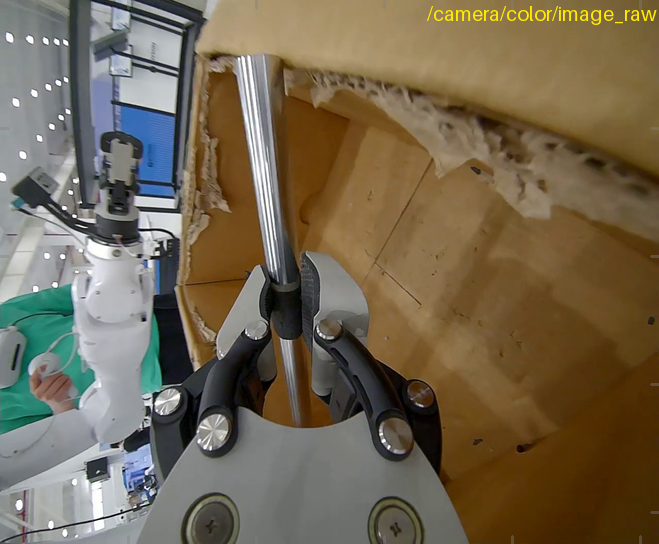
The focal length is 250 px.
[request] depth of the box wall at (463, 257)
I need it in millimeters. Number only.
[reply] 179
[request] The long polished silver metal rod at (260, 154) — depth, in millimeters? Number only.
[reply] 91
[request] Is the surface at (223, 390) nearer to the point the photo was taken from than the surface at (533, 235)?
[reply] yes
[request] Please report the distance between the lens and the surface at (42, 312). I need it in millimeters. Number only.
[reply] 708
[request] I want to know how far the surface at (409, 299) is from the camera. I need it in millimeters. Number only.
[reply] 219
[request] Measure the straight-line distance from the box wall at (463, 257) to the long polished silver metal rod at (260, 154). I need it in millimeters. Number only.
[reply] 163
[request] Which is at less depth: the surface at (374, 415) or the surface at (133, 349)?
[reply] surface at (374, 415)
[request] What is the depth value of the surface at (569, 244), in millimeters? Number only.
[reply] 129
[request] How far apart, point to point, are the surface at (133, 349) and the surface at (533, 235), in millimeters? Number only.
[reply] 561
